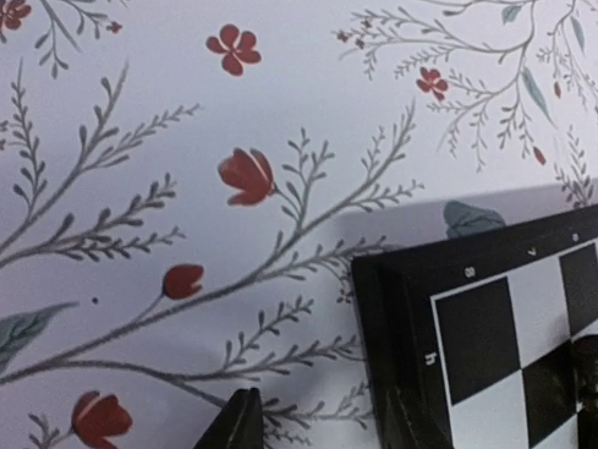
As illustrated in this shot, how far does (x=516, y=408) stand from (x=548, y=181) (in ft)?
0.325

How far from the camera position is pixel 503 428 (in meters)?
0.115

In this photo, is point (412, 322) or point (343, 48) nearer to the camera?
point (412, 322)

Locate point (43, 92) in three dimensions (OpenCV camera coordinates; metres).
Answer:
(-0.069, -0.034, 0.093)

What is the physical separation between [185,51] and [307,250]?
0.066 m

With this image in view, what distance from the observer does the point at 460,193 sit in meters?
0.139

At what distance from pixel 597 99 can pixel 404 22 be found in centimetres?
14.9

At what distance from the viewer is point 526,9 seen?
18.3 cm

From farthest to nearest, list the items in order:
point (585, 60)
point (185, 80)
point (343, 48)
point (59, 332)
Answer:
point (585, 60), point (343, 48), point (185, 80), point (59, 332)

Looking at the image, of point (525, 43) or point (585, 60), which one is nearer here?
point (525, 43)

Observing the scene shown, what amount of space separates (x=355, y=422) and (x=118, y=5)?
140 millimetres

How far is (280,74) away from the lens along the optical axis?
120 millimetres

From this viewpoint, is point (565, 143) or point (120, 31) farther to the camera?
point (565, 143)

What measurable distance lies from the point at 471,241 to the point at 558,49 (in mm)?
153

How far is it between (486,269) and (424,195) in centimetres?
3.2

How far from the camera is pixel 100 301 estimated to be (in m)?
0.092

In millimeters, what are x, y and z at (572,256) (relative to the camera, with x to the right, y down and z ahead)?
(105, 14, 137)

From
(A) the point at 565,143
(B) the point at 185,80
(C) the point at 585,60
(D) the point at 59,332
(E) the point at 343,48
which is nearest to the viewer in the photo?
(D) the point at 59,332

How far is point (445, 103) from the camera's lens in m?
0.144

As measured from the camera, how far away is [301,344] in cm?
10.9

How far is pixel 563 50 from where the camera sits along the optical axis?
19.1 cm

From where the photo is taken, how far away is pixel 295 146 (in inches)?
4.64

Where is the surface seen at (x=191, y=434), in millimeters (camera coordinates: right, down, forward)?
(-28, 53, 95)
